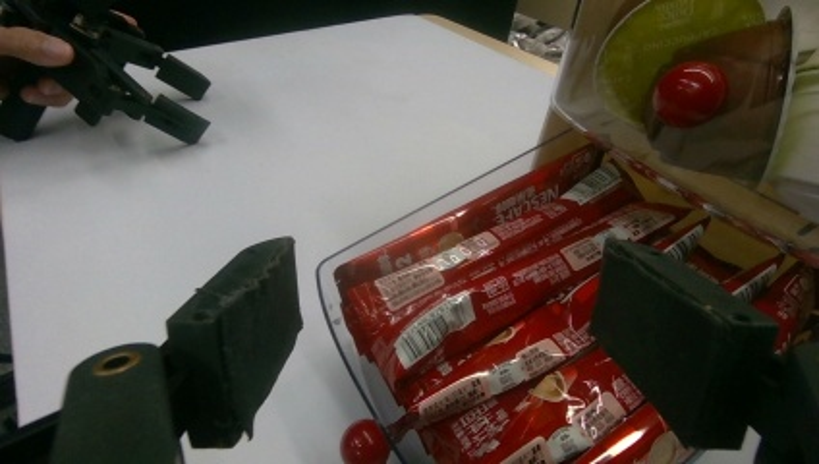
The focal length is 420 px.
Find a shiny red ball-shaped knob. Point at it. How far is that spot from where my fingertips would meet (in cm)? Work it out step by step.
Where the fingertips would meet: at (442, 256), depth ≈ 11.2 cm
Shiny red ball-shaped knob: at (690, 95), depth ≈ 11.1 cm
Forward = object depth - fingertip depth = 11.1 - 11.2 = -0.1 cm
Right of the fingertips ≈ 6.6 cm
Down from the fingertips ≈ -4.3 cm
Total distance = sqrt(forward^2 + right^2 + down^2) = sqrt((-0.1)^2 + 6.6^2 + (-4.3)^2) = 7.9 cm
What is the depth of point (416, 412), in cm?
13.1
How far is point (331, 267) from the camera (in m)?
0.163
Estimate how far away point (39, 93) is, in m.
0.299
